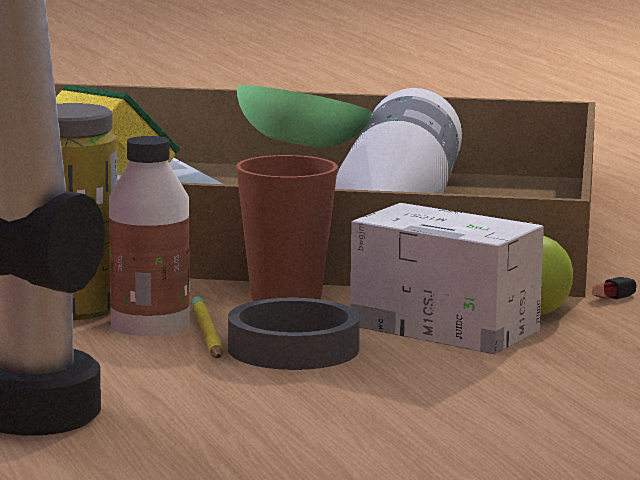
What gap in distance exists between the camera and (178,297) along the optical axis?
147.5 centimetres

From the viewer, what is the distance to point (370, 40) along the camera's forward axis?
2.745 meters

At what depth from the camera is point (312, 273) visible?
5.060ft

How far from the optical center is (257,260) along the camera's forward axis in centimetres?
154.0

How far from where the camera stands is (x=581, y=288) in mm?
1576

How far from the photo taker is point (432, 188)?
168.7 centimetres

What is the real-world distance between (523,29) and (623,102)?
0.529m

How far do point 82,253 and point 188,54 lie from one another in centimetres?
137.7

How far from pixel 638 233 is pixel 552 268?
29.0 cm

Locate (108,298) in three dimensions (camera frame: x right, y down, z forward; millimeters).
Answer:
(-154, 43, 1512)

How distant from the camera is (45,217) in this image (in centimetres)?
124.2

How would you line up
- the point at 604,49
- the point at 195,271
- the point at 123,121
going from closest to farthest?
the point at 195,271
the point at 123,121
the point at 604,49

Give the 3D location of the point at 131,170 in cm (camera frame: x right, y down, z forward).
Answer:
(-13.2, -4.9, 145.9)

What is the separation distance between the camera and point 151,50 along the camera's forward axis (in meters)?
2.651

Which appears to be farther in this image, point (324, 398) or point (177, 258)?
point (177, 258)

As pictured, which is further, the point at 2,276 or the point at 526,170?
the point at 526,170

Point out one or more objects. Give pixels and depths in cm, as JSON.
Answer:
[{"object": "bowl", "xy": [301, 116], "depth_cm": 178.1}]

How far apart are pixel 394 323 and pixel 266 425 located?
0.211m
